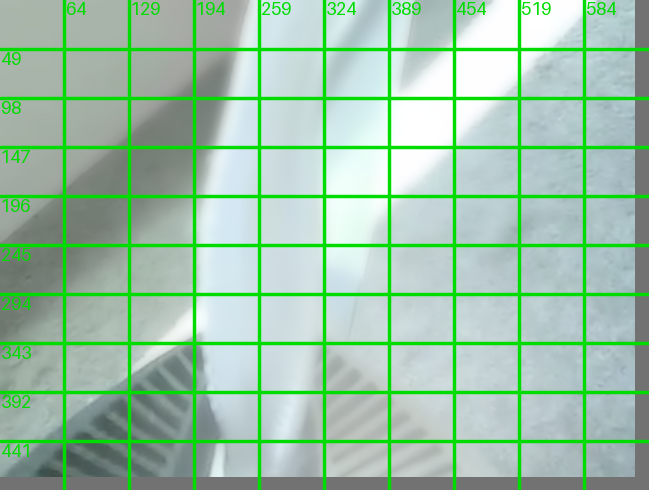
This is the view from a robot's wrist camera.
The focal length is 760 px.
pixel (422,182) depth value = 400 millimeters
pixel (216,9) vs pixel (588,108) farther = pixel (216,9)
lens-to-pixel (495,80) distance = 442 millimeters
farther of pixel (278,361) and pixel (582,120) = pixel (582,120)
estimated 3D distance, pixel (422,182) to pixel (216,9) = 334 millimeters
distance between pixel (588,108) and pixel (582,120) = 9 millimeters
